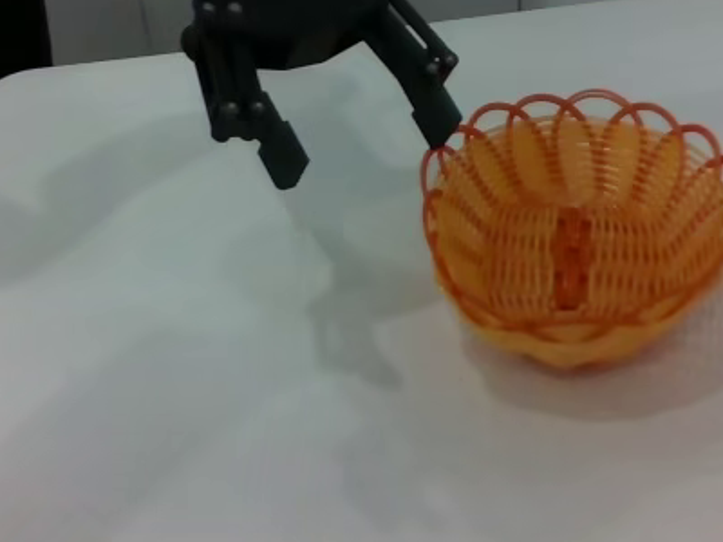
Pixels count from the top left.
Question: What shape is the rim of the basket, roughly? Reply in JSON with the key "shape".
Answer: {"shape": "round"}

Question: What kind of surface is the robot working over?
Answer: The robot is working over a smooth white surface, like a tabletop.

Question: Would you say the surface at 631,423 or the basket at 582,228 is farther from the camera?
Answer: basket at 582,228

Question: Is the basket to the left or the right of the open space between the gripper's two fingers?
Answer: The basket is to the right of the space between the gripper's fingers.

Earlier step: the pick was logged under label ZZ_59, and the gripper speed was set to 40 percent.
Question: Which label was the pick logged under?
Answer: The pick was logged under label ZZ_59.

